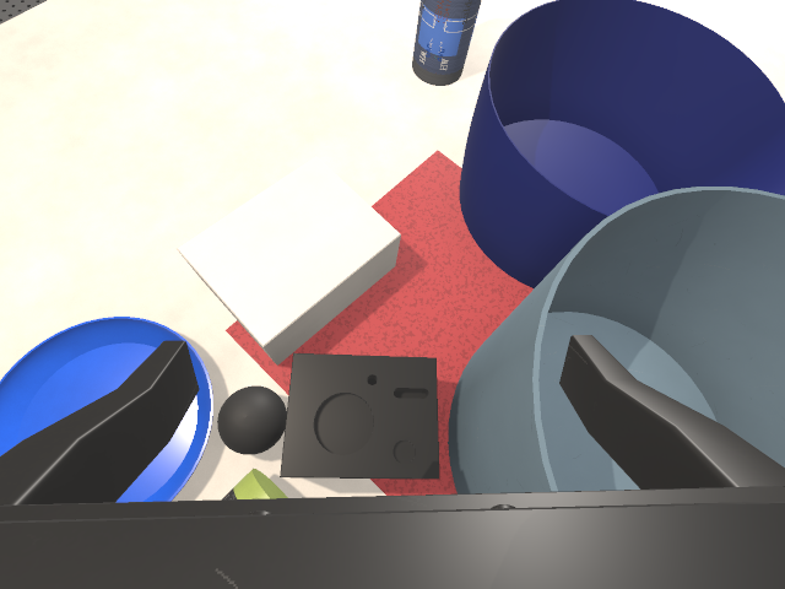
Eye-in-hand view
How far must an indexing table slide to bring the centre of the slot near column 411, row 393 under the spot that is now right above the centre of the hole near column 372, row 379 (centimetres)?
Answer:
2.7
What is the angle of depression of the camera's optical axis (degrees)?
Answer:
67
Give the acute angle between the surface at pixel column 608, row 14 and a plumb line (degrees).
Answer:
0
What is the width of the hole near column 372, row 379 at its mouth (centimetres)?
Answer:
0.7
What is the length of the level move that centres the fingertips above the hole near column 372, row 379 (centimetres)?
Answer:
2.8
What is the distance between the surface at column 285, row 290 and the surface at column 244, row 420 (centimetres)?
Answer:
9.3
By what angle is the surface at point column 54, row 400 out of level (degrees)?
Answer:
0
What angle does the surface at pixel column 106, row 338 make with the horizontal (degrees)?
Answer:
36
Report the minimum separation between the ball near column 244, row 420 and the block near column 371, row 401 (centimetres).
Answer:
0.7
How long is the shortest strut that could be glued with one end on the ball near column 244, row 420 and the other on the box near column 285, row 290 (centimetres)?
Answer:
2.2
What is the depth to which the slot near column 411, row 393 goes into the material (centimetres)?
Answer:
1.1
